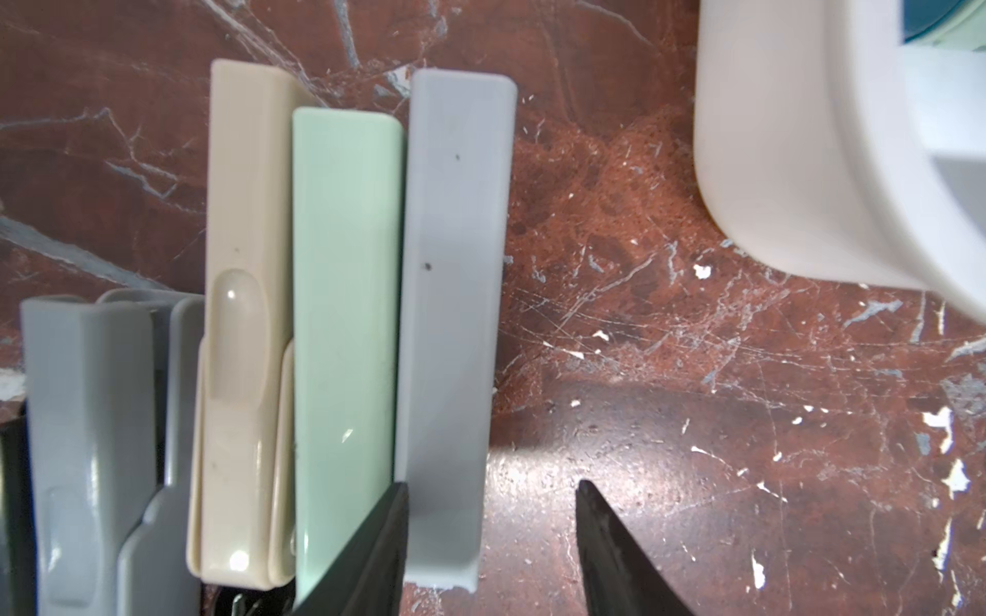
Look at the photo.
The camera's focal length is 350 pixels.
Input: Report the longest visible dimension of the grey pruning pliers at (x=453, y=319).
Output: close to 5.0 in
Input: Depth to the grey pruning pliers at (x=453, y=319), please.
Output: It's about 3.6 in away.
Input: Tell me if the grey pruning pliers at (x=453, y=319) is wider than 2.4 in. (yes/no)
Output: No
